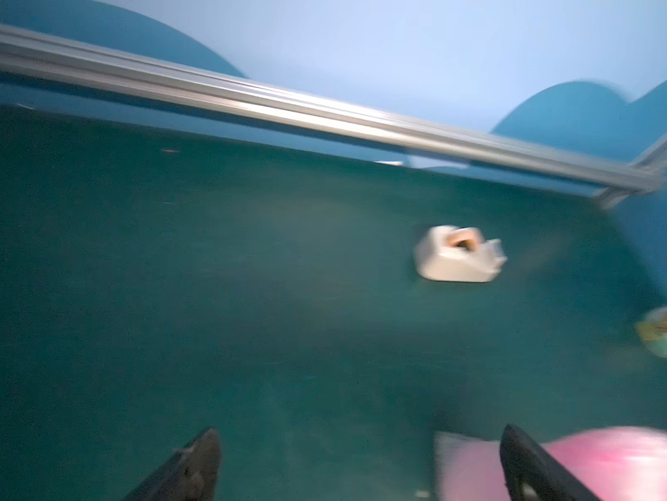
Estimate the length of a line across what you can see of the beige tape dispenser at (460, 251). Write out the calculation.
Physical size ~ 7.1 cm
Edge pixels: (459, 282), (461, 227)
Size in pixels = sqrt((461 - 459)**2 + (282 - 227)**2) = 55 px
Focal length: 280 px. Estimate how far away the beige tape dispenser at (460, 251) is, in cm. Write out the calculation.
Distance from the camera = focal length * physical size / size in pixels = 280 * 7.1 / 55 = 36.1 cm
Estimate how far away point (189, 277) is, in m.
0.29
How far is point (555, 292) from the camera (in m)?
0.44
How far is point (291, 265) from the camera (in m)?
0.33
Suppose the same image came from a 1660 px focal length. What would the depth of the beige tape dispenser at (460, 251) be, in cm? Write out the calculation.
Distance from the camera = focal length * physical size / size in pixels = 1660 * 7.1 / 55 = 214.3 cm
